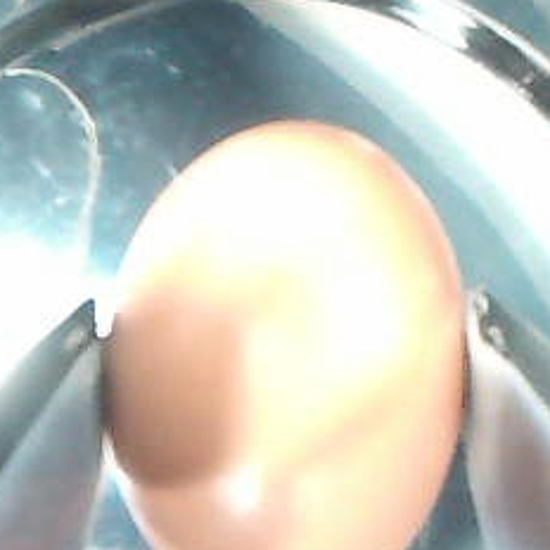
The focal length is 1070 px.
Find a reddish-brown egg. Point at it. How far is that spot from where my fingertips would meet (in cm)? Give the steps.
Where the fingertips would meet: pixel (285, 326), depth ≈ 13.4 cm
Reddish-brown egg: pixel (280, 292), depth ≈ 11.0 cm
Ahead = object depth − fingertip depth = 11.0 − 13.4 = -2.4 cm
Right of the fingertips ≈ 0.0 cm
Down from the fingertips ≈ -0.8 cm
Distance = √(ahead² + right² + down²) = √((-2.4)² + 0.0² + (-0.8)²) = 2.5 cm
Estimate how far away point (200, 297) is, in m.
0.111
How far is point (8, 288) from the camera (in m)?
0.175
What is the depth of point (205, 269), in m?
0.113
